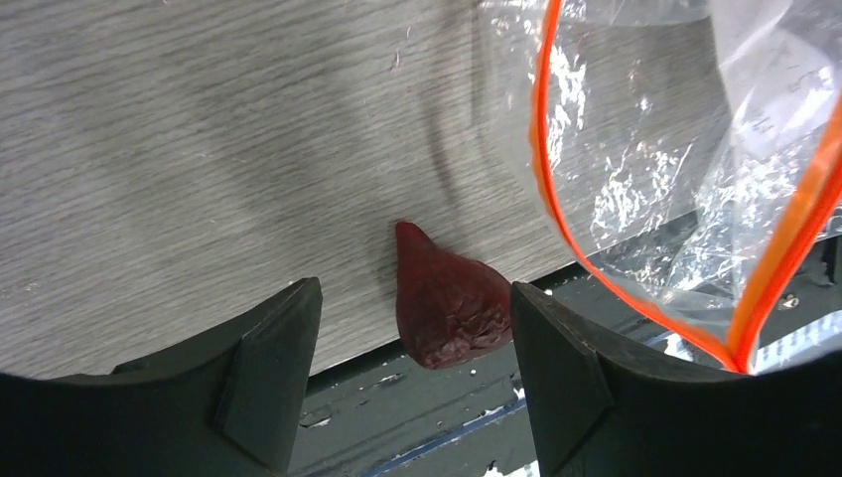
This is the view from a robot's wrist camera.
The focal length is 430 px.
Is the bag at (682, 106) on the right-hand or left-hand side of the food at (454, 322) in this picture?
right

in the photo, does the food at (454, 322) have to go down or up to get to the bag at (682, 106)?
up

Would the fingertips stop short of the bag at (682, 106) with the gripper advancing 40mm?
yes

